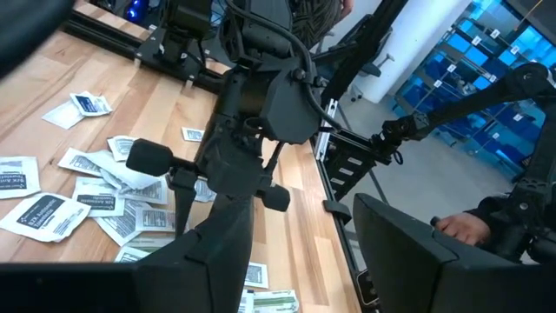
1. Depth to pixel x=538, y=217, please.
About 404 mm from the camera.
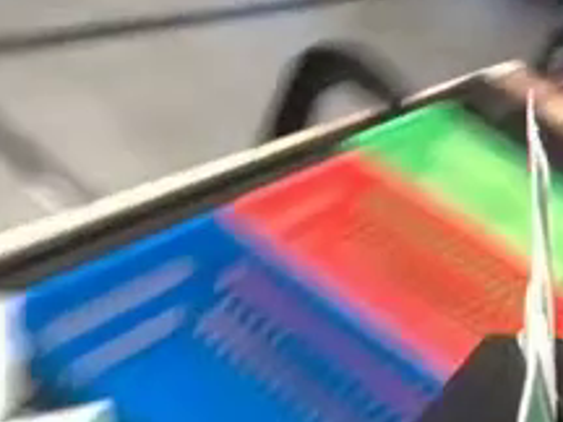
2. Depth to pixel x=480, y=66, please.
About 3273 mm from the camera.
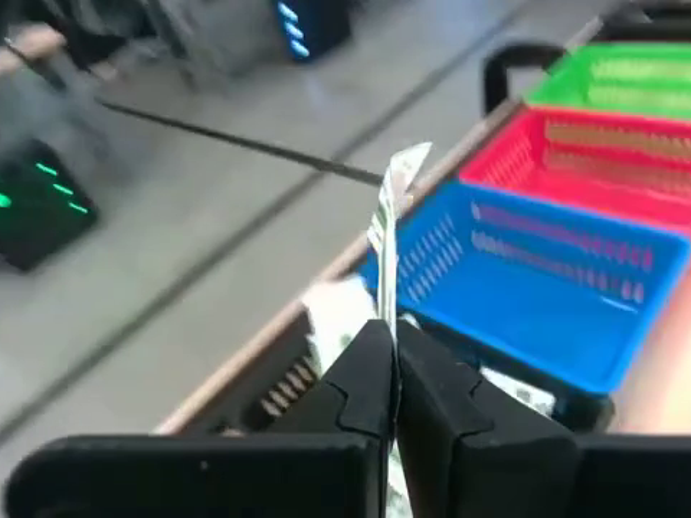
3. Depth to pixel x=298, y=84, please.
About 3186 mm from the camera.
